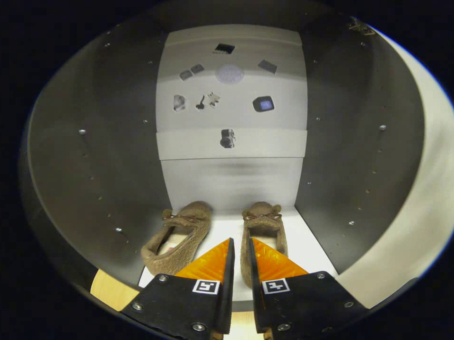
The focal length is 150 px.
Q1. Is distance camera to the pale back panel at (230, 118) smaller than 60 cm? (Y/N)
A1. Y

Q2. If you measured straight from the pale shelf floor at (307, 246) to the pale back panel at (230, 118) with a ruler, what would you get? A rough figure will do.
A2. 37 cm

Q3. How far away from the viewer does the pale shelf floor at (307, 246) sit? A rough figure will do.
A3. 26 cm

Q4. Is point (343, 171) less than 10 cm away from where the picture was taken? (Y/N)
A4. N

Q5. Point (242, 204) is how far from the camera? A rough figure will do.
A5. 41 cm

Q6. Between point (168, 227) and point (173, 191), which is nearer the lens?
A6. point (168, 227)

